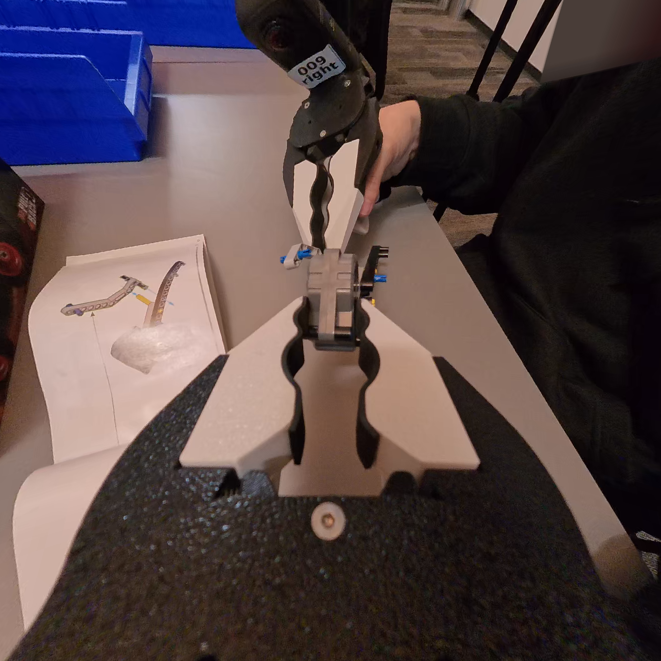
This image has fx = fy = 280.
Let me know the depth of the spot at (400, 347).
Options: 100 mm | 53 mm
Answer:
100 mm
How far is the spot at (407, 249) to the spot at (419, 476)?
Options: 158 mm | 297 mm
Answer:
297 mm
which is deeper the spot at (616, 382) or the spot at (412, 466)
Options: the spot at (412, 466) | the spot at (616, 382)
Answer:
the spot at (616, 382)
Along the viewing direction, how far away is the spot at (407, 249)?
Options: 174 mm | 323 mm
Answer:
323 mm
